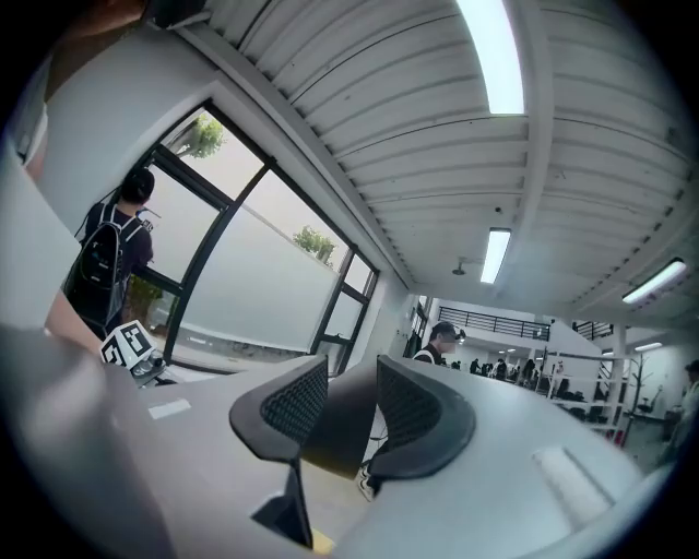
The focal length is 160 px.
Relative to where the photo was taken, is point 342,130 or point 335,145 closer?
point 342,130

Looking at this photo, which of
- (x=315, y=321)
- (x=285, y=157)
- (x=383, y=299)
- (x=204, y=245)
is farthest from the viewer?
(x=383, y=299)

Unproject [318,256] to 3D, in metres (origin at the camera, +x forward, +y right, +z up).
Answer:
(2.236, -0.447, 0.278)

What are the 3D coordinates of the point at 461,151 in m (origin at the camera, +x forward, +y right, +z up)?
(1.019, 0.924, 1.043)

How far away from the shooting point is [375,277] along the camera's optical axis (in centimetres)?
331.5

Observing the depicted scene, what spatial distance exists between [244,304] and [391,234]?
2.28 m

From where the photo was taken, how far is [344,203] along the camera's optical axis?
1.98 metres

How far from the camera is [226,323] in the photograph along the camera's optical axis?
1.40 meters

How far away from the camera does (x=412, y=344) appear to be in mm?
3727

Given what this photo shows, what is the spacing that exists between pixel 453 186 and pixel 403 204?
65.5 cm

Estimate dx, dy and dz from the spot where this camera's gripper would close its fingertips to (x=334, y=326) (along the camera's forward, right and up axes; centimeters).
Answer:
(251.3, -25.4, -78.5)

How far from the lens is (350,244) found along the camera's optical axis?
2.64m

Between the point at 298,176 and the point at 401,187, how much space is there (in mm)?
1151

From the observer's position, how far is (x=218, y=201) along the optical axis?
116.9 cm

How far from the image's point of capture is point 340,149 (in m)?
1.47

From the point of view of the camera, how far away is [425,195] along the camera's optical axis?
5.379 feet

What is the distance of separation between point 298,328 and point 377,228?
1838mm

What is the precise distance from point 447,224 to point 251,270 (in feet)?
7.79

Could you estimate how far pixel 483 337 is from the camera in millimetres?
5737

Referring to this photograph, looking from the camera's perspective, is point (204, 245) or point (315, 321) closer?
point (204, 245)

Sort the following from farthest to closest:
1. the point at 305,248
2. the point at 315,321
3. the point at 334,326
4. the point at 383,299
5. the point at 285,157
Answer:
the point at 383,299 → the point at 334,326 → the point at 315,321 → the point at 305,248 → the point at 285,157

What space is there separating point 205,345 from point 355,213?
7.531 ft

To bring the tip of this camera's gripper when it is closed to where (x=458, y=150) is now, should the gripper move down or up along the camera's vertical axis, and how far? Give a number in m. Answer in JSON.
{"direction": "up", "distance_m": 1.105}

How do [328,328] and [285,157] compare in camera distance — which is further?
[328,328]

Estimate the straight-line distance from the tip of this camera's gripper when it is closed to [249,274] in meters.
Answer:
1.78

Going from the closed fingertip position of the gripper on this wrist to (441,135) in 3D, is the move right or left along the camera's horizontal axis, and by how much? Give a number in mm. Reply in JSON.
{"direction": "right", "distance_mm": 741}

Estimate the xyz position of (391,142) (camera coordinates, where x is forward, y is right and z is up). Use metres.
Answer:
(1.220, 0.368, 1.206)
